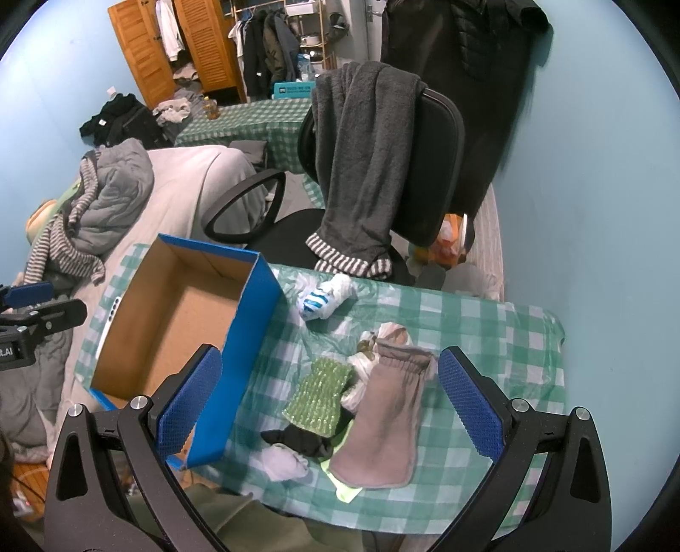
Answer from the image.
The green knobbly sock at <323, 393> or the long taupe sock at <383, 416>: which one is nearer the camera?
Looks like the long taupe sock.
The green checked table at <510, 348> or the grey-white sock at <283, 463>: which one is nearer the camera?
Looks like the grey-white sock.
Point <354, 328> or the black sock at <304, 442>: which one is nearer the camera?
Looks like the black sock at <304, 442>.
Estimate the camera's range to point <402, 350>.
28.9 centimetres from the camera.
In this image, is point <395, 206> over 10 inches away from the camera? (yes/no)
Yes
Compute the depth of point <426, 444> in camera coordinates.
The camera is 29.4 centimetres from point <426, 444>.
